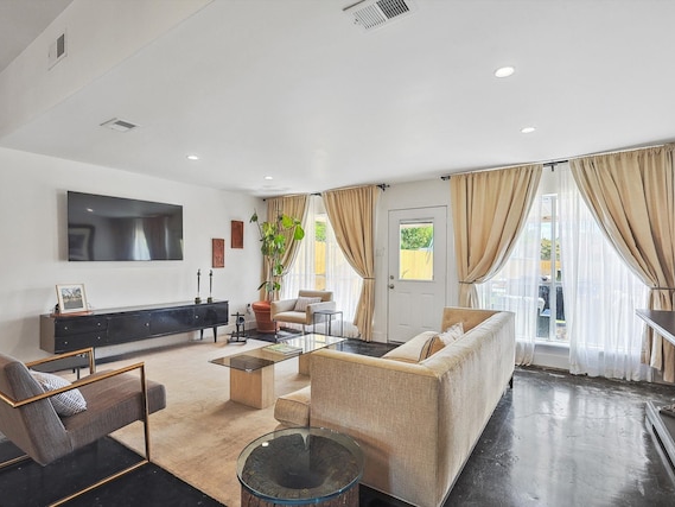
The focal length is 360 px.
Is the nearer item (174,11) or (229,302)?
(174,11)

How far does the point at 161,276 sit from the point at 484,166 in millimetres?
4864

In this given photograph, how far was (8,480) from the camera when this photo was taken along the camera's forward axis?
2.15 meters

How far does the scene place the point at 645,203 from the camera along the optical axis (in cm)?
376

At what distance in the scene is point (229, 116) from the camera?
3030mm

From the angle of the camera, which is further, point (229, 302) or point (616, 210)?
point (229, 302)

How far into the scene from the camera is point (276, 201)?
23.0 feet

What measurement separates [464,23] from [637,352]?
4062 mm

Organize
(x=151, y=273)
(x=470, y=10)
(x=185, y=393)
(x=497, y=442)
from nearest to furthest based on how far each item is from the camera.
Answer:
(x=470, y=10) < (x=497, y=442) < (x=185, y=393) < (x=151, y=273)

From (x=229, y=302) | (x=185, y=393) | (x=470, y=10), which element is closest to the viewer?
(x=470, y=10)

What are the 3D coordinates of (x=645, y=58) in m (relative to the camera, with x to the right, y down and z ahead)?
(1.82, -1.15, 2.12)

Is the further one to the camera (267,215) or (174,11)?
(267,215)

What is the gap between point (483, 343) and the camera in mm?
2380

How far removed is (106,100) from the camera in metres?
2.69

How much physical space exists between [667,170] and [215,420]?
4.94 metres

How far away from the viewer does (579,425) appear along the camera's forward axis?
9.58 feet

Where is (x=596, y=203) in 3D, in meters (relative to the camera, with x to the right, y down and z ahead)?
(2.91, -0.56, 4.03)

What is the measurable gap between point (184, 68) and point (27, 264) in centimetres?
350

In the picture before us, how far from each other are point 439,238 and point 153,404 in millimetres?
4103

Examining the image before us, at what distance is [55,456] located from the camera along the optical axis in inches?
75.5

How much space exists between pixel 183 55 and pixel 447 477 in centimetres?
273

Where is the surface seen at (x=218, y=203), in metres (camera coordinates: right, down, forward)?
(-2.08, -0.87, 6.32)

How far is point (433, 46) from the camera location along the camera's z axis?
2009 mm
